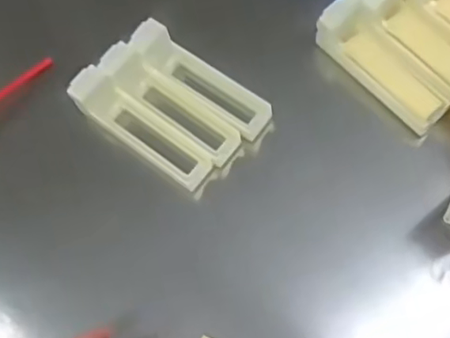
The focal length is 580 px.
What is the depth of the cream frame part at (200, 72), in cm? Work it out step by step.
Edges: (134, 30), (266, 129)
Actual span ≈ 15.8 cm
Apparent span = √((266 - 134)² + (129 - 30)²) = 165 px
Distance = focal length × actual span / apparent span = 580 × 15.8 / 165 = 55.5 cm
